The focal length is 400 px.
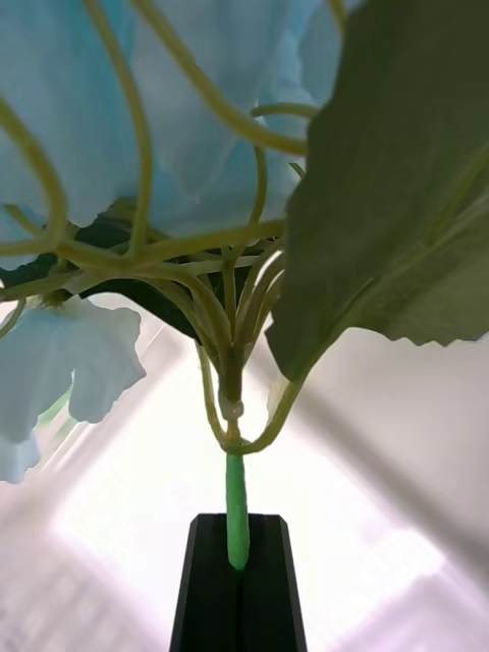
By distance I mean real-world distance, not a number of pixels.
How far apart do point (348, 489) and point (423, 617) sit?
0.11 metres

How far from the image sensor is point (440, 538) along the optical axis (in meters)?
0.29

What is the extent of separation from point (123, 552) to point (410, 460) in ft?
0.85

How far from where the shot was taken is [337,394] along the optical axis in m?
0.30

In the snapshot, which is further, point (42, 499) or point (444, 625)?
point (42, 499)

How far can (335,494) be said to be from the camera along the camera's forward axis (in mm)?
308

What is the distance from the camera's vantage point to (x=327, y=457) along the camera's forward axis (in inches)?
12.07

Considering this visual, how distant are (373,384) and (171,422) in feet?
0.54

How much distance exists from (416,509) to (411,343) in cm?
12.5

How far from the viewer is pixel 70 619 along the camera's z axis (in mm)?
320

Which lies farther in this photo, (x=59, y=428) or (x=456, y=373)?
(x=59, y=428)

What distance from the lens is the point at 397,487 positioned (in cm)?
29.6

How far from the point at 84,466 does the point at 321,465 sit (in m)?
0.21

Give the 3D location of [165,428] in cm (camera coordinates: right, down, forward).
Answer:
(-6.4, 8.6, 33.5)

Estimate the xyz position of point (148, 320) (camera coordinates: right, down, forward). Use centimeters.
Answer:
(-7.6, -0.5, 32.5)

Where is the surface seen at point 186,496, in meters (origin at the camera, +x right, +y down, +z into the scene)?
(-0.047, 0.144, 0.336)

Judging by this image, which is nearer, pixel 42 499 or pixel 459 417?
pixel 459 417

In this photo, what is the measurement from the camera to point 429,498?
291mm

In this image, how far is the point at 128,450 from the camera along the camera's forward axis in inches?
13.59

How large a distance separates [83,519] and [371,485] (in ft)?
0.84

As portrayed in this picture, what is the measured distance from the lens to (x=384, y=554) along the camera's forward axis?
0.30m
